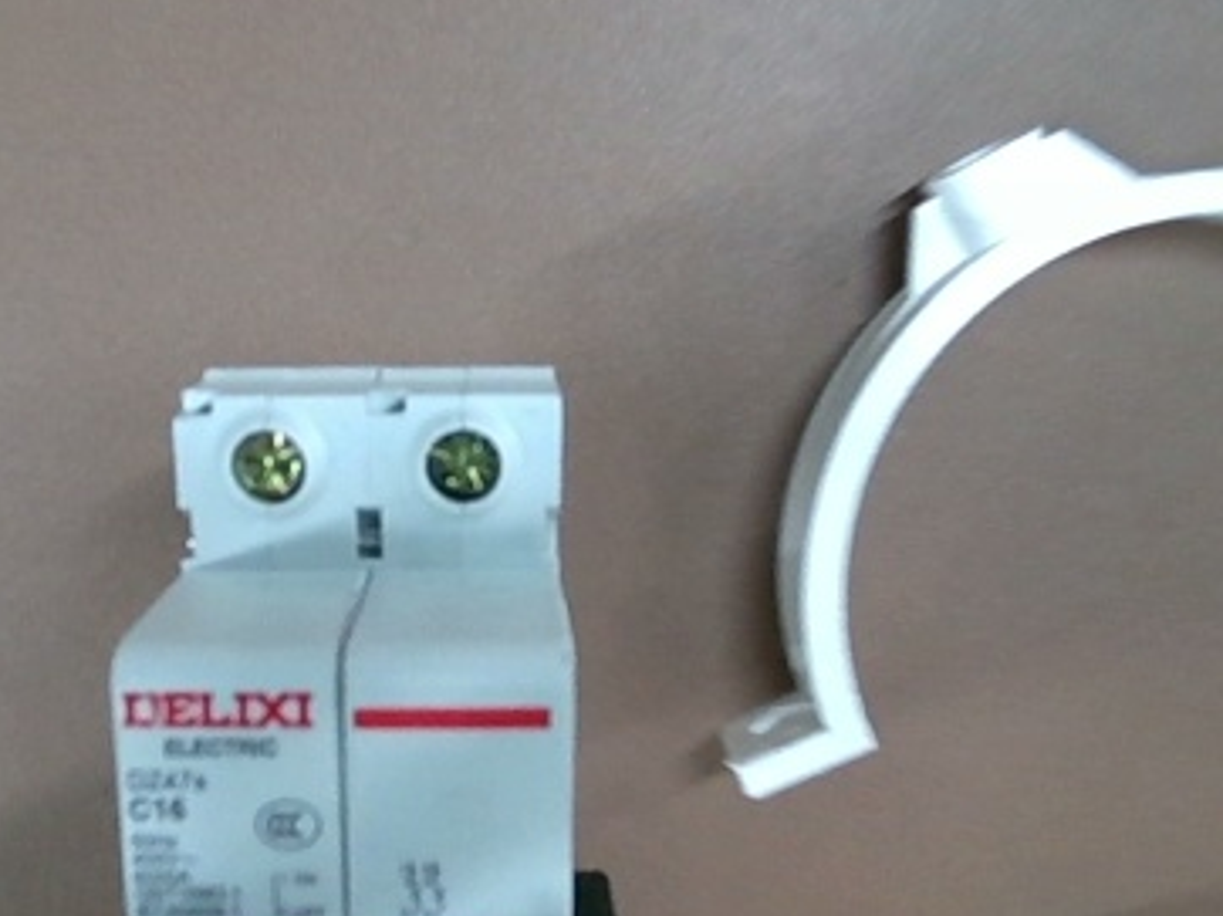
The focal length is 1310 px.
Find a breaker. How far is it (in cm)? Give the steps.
Pixel: (349, 681)
Endpoints: (119, 785), (569, 785)
Size in the image = 569 - 119 = 450 px
Physical size ≈ 3.6 cm
Depth = focal length · physical size / size in the image = 1310 · 3.6 / 450 = 10.5 cm
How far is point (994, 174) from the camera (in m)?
0.193
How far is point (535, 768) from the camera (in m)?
0.104
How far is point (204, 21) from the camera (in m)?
0.204
